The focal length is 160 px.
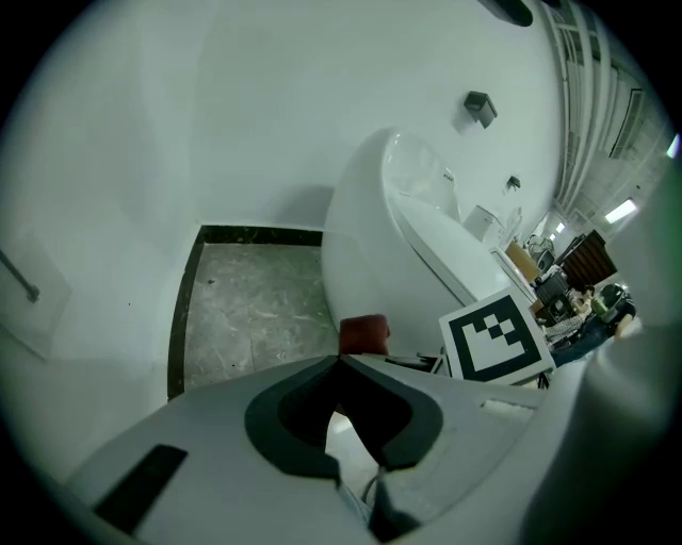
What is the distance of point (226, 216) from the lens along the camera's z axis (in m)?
0.557

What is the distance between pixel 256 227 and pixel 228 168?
26.2cm

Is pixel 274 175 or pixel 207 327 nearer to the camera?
pixel 207 327

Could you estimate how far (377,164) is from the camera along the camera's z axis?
291 mm

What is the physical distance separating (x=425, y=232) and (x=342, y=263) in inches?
8.38

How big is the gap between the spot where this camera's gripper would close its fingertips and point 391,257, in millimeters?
191

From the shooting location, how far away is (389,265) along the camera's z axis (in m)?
0.269

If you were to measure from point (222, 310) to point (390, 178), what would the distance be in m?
0.621

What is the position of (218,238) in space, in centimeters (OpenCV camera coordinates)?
(-52.9, -15.4, 60.0)

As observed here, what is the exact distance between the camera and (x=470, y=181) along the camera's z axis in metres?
0.846

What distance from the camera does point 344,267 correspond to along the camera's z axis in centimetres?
39.1

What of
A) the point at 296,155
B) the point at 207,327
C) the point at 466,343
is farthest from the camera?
the point at 296,155

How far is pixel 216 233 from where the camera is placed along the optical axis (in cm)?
58.0

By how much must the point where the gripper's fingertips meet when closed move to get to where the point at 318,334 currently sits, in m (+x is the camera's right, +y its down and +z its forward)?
(-0.080, 0.148, 0.399)

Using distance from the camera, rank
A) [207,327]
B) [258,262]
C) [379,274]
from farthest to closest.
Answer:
[258,262], [207,327], [379,274]

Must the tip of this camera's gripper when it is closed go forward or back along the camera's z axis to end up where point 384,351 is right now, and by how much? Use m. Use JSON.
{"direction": "forward", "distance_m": 0.079}

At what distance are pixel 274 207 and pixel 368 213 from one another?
1.570 feet

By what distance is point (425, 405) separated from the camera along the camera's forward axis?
48 millimetres

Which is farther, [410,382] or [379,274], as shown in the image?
[379,274]

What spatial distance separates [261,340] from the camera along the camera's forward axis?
43.1 centimetres

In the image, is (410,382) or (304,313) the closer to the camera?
(410,382)

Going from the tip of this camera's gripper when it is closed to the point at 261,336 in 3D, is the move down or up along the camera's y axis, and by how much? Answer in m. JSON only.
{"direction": "down", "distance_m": 0.136}

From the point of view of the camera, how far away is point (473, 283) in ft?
0.607

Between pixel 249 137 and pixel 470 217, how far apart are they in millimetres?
1298

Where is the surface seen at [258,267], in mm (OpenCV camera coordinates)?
(-330, -26, 610)

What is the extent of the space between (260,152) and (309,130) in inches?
7.49

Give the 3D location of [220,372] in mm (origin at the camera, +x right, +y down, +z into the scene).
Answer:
(-314, 258, 325)
